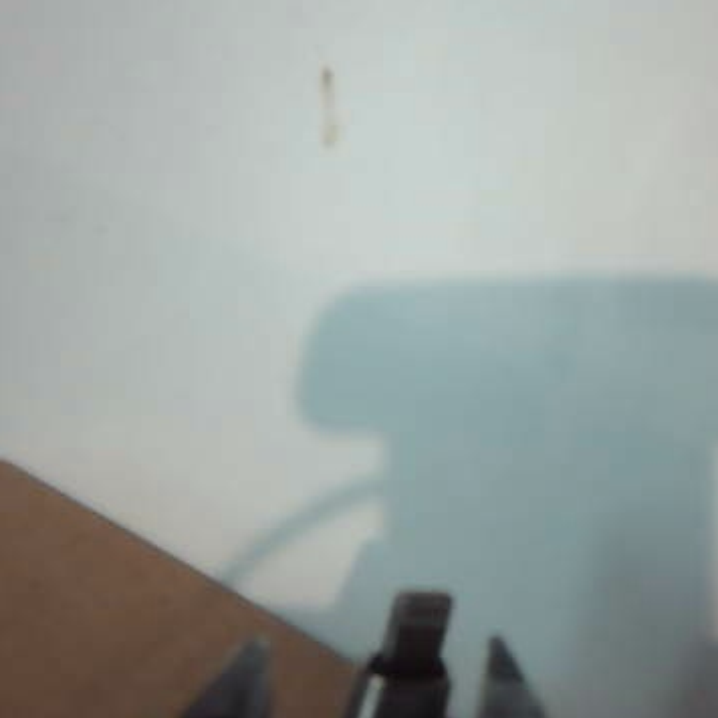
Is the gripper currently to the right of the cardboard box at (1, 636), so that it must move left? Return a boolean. True
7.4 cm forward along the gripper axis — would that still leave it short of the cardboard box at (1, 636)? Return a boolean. False
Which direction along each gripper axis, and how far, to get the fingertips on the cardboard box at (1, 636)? Left by 6.1 cm, down by 3.1 cm, forward by 3.1 cm
